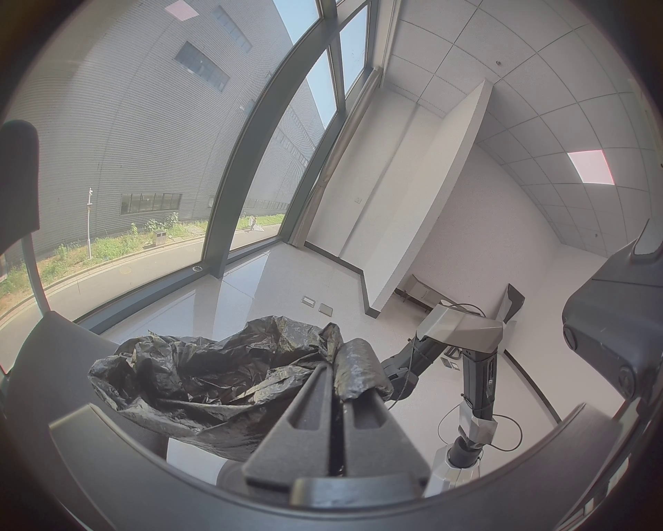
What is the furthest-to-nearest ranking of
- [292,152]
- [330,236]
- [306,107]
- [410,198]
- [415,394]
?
[330,236]
[410,198]
[292,152]
[306,107]
[415,394]

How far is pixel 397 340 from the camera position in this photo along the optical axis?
1596 mm

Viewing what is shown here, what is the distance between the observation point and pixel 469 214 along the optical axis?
2.369m

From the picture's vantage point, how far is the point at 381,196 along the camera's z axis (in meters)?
2.565

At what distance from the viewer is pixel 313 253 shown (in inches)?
109.47

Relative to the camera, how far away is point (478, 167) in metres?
2.159

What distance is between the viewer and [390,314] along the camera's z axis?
2.053 meters

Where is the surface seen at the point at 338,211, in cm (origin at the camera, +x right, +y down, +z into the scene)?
(10.8, -83.8, 268.1)

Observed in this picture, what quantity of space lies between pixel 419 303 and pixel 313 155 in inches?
110.71

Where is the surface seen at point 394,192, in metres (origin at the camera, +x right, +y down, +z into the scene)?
(0.957, -1.114, 2.521)

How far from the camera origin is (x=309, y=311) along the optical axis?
138.0 cm

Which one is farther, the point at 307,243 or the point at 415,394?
the point at 307,243

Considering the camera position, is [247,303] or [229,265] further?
[229,265]

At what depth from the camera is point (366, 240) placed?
277.3 centimetres

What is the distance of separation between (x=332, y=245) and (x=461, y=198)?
2218 millimetres

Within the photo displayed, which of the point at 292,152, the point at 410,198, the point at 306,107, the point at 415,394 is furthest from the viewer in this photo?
the point at 410,198

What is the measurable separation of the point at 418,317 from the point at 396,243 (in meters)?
1.254

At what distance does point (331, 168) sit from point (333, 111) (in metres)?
0.799

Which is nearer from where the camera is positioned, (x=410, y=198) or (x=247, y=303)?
(x=247, y=303)

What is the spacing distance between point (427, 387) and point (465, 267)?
2.290 m

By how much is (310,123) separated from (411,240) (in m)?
1.605

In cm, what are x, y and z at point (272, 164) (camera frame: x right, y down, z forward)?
(-51.8, -89.9, 142.3)

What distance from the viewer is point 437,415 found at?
87.6cm
